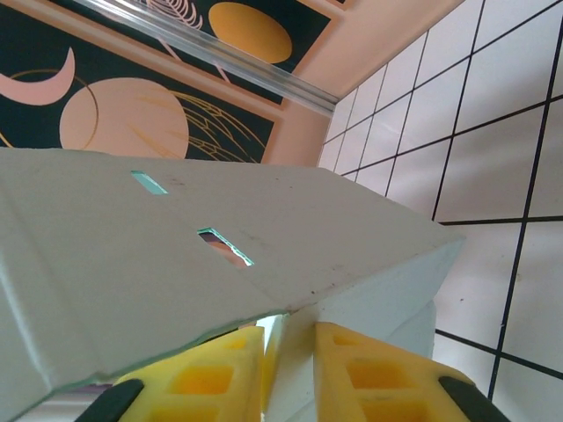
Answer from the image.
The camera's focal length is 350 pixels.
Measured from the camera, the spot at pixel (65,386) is 0.047 m away.
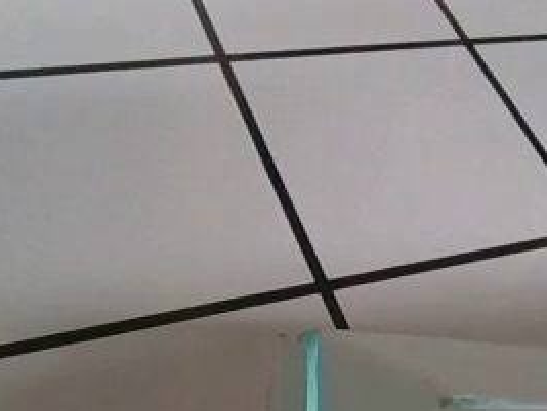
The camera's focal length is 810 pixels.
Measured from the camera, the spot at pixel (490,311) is 0.234 m away.
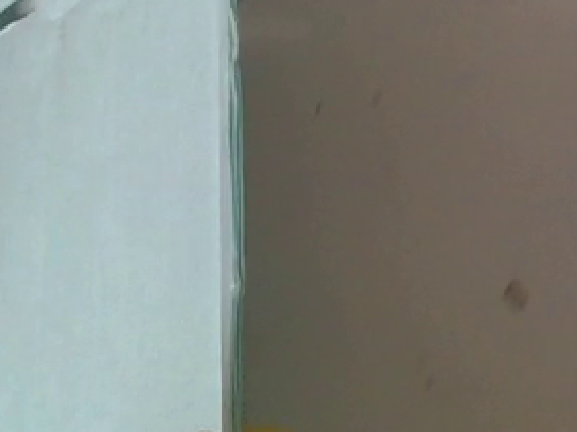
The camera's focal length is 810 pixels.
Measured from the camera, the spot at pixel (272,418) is 0.148 m away.
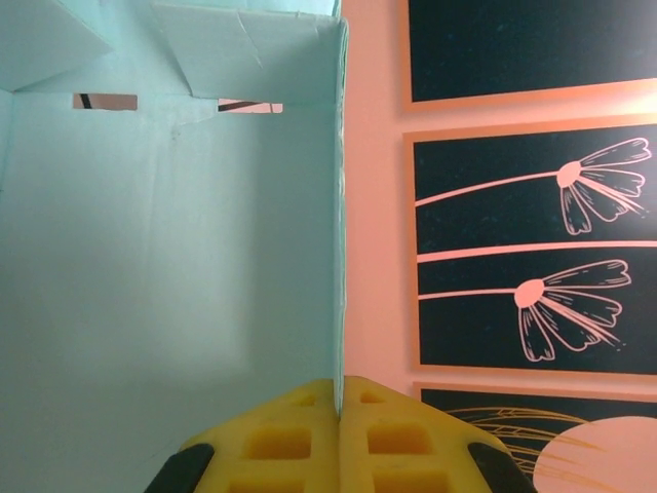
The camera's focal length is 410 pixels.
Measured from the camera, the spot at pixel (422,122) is 0.448 m away.
